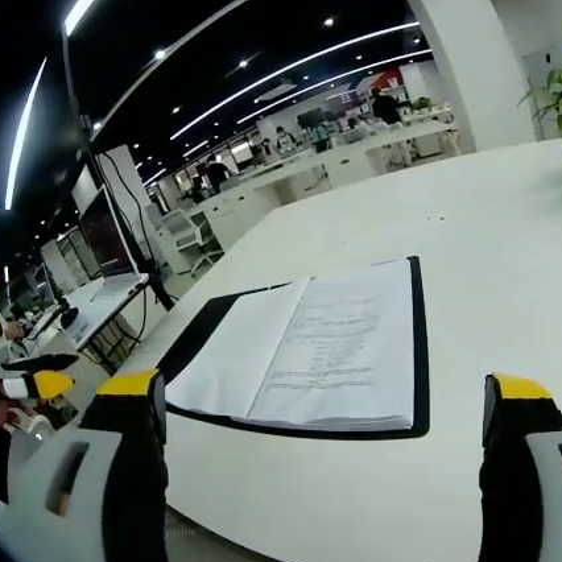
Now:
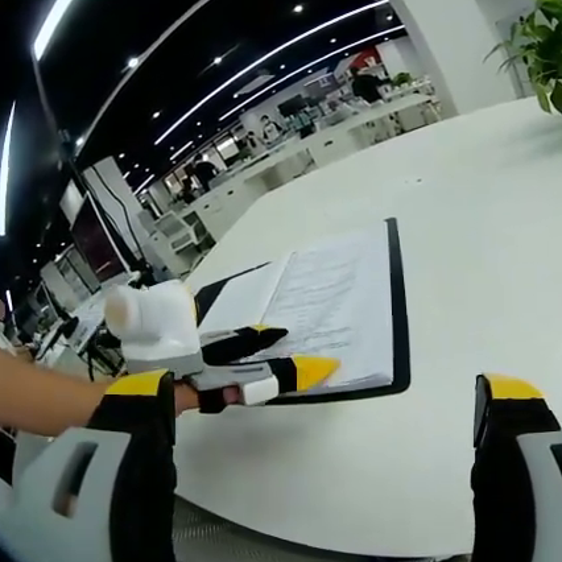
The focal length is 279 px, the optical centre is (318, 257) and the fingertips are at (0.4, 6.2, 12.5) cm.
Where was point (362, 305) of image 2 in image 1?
[385, 346]
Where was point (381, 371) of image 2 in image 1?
[402, 414]
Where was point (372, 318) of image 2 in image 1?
[394, 360]
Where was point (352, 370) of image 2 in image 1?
[373, 410]
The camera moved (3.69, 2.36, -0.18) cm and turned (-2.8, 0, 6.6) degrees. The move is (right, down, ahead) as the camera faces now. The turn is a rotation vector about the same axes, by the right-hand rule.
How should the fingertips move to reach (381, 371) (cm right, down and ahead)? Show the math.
Same point in image 1: (402, 414)
Lens distortion: too large to triangulate
Estimated depth ≈ 22.5 cm
Right of the camera ≈ 5.6 cm
Down from the camera ≈ 9.9 cm
Offset = (right, down, depth) − fingertips = (5.6, 9.9, 22.5) − (0.4, 6.2, 12.5) = (5.2, 3.7, 10.0) cm
Would closing now pinch that exact spot? no
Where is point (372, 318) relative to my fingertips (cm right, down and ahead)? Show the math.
Same point in image 1: (394, 360)
Lens distortion: too large to triangulate
Estimated depth ≈ 28.6 cm
Right of the camera ≈ 5.7 cm
Down from the camera ≈ 6.4 cm
Offset = (right, down, depth) − fingertips = (5.7, 6.4, 28.6) − (0.4, 6.2, 12.5) = (5.3, 0.2, 16.1) cm
Would closing now pinch that exact spot? no
